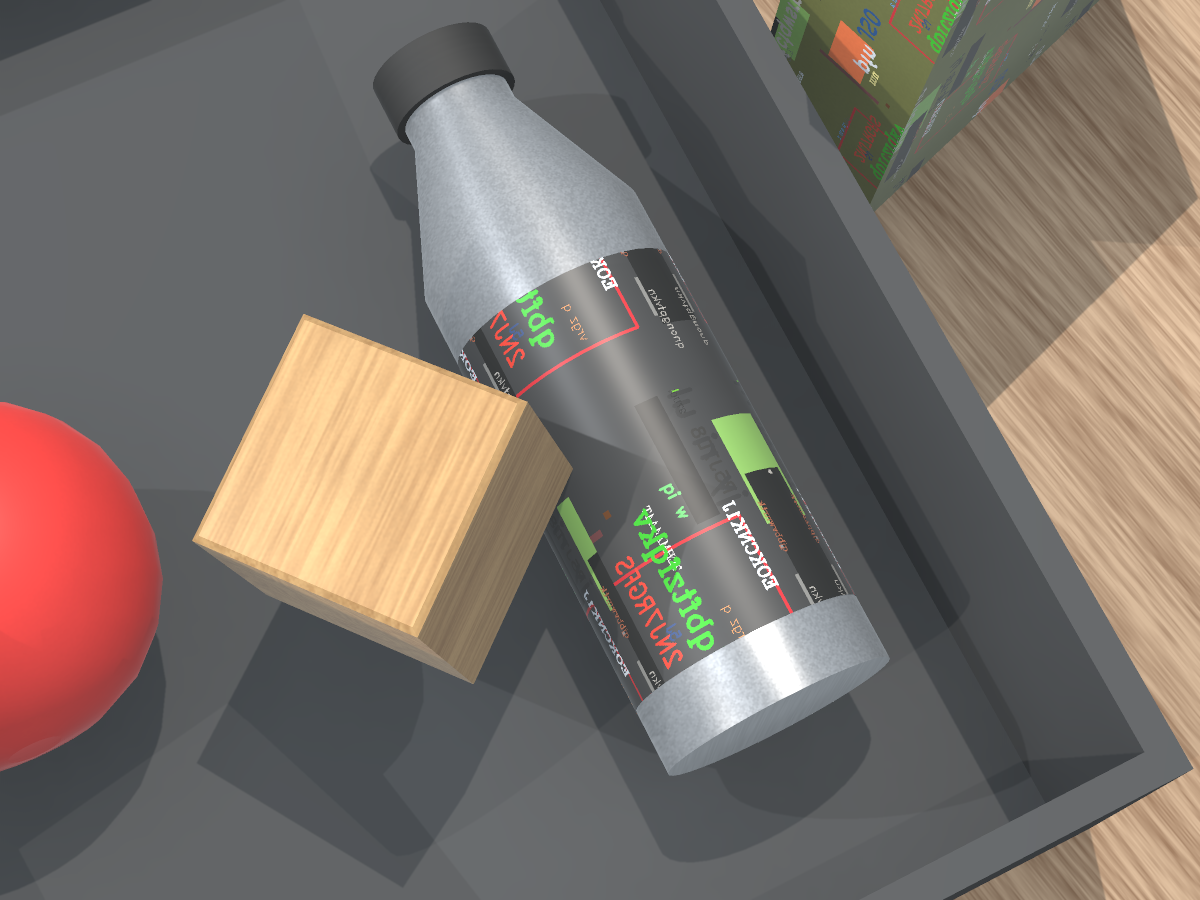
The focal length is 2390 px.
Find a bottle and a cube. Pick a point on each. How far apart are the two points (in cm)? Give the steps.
Bottle: pixel (627, 414), depth ~ 50.2 cm
Cube: pixel (387, 497), depth ~ 45.8 cm
Gap across the image ~ 4.9 cm
Depth gap = 50.2 - 45.8 = 4.4 cm
Distance = sqrt(gap across the image**2 + depth gap**2) = sqrt(4.9**2 + 4.4**2) = 6.6 cm
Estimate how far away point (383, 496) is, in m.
0.459
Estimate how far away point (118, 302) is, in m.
0.557
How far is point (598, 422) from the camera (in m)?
0.503
